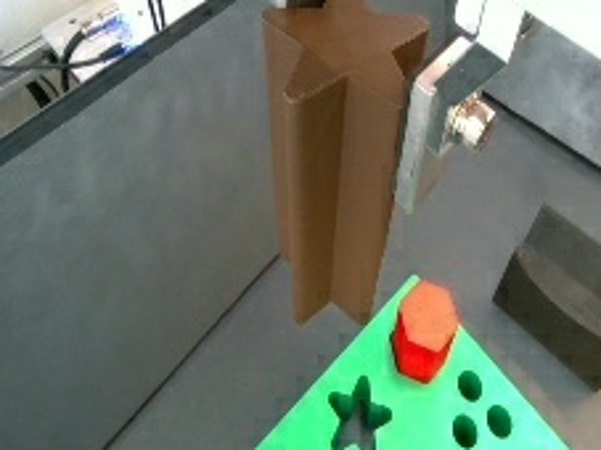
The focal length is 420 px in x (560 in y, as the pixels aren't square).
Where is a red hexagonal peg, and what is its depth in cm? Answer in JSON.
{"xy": [422, 337], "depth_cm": 34.0}
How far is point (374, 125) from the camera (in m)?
0.12
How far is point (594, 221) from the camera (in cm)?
51.9
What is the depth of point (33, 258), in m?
0.36
